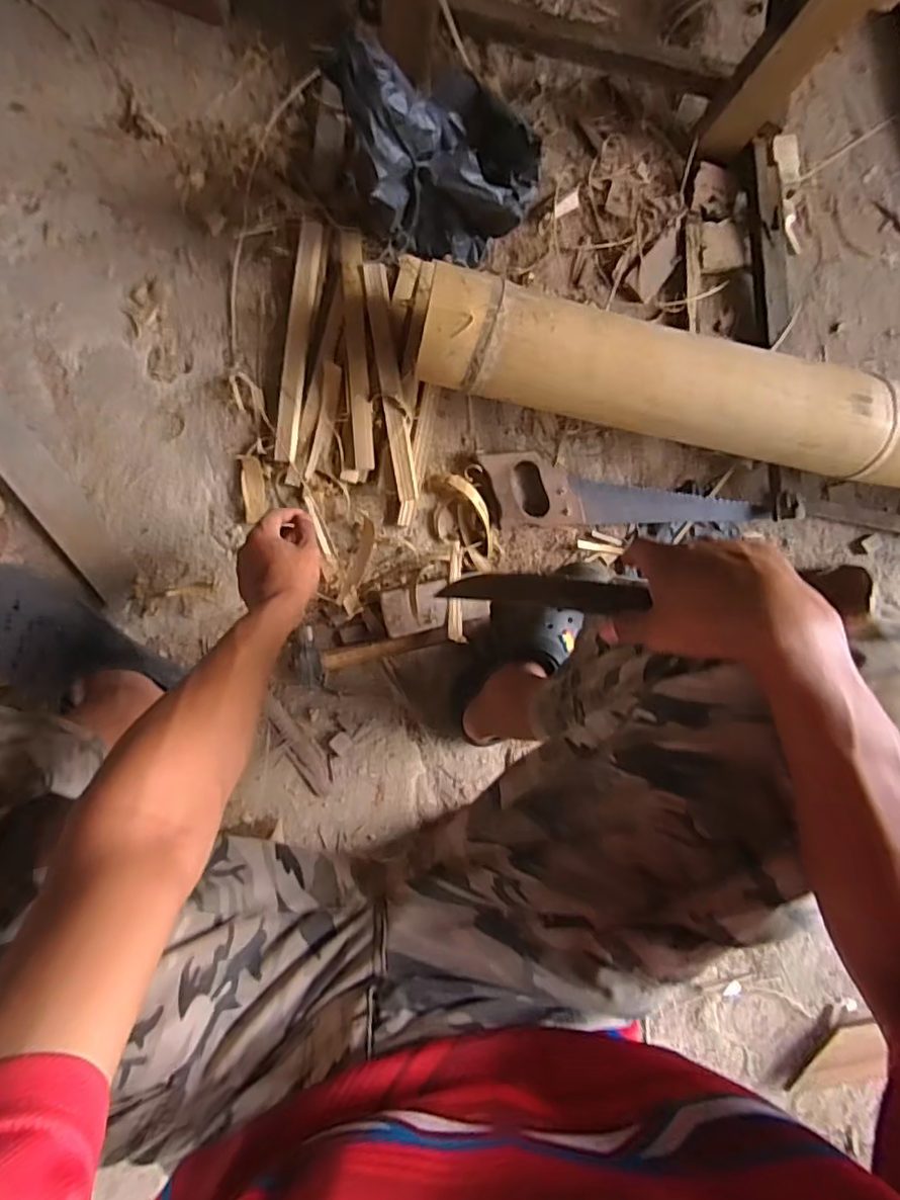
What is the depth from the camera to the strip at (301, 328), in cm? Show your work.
Edge pixels: (317, 221), (282, 465)
True span across the view ≈ 28.7 cm
Apparent span = √((317 - 282)² + (465 - 221)²) = 246 px
Focal length ≈ 610 px
Distance = focal length · true span / apparent span = 610 · 28.7 / 246 = 71.2 cm
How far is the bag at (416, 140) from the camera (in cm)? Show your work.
Edge pixels: (351, 31), (478, 265)
True span across the view ≈ 27.3 cm
Apparent span = √((478 - 351)² + (265 - 31)²) = 266 px
Distance = focal length · true span / apparent span = 610 · 27.3 / 266 = 62.6 cm
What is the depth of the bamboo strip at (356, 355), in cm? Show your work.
Edge pixels: (347, 231), (364, 482)
True span across the view ≈ 29.3 cm
Apparent span = √((364 - 347)² + (482 - 231)²) = 252 px
Distance = focal length · true span / apparent span = 610 · 29.3 / 252 = 70.9 cm
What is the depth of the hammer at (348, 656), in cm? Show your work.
Edge pixels: (291, 640), (467, 643)
True span across the view ≈ 22.4 cm
Apparent span = √((467 - 291)² + (643 - 640)²) = 176 px
Distance = focal length · true span / apparent span = 610 · 22.4 / 176 = 77.6 cm
